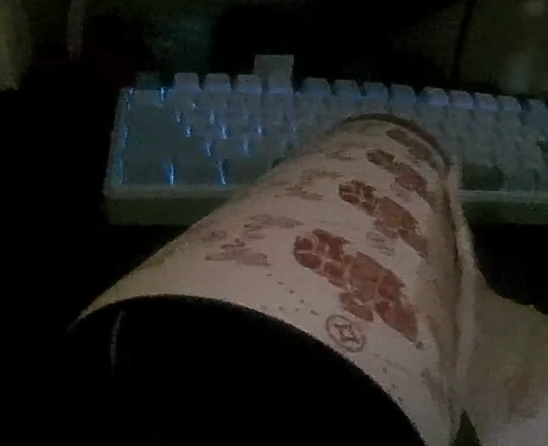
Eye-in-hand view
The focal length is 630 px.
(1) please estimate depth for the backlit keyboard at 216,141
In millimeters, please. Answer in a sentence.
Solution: The depth is 322 mm.
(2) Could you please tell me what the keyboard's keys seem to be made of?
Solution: They seem to be made of plastic.
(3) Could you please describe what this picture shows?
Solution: A pale, tube-like object printed with reddish-brown shapes is seen close up in front of a light-coloured keyboard with glowing bluish lights, in a dark setting.
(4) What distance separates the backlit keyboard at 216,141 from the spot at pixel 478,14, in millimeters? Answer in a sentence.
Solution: That's roughly 396 mm.
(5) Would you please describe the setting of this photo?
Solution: It is a very dimly lit space with a dark surface, possibly a desk.
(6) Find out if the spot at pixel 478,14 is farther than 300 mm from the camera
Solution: Yes
